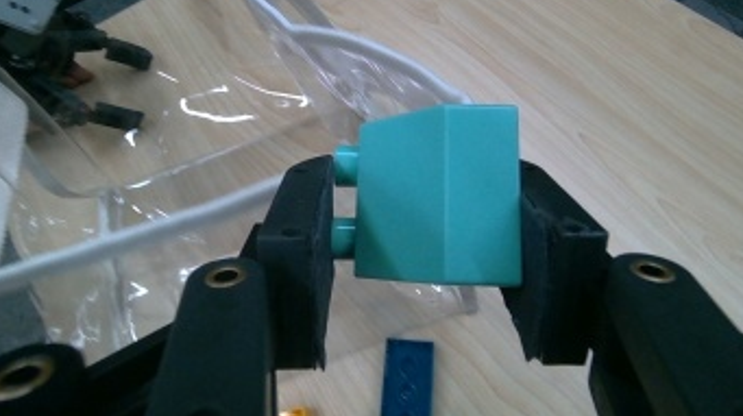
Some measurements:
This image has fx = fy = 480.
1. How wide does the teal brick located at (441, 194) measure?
approx. 3 centimeters
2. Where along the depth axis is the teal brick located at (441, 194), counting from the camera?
approx. 9 centimeters
